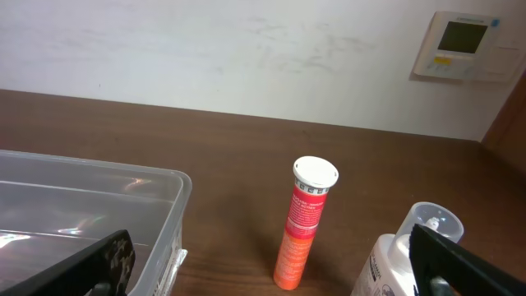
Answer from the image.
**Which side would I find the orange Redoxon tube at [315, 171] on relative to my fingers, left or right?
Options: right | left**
right

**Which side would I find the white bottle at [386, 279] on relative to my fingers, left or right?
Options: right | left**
right

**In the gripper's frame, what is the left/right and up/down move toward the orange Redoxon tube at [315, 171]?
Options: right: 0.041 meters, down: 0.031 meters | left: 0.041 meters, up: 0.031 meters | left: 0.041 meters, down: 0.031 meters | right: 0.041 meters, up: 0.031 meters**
right: 0.041 meters, down: 0.031 meters

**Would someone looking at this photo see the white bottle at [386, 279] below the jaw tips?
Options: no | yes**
yes

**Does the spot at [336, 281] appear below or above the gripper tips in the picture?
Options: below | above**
below

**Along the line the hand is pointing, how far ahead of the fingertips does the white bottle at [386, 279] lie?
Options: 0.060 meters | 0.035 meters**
0.060 meters

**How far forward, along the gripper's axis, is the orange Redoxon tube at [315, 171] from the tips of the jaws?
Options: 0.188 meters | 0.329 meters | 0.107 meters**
0.107 meters

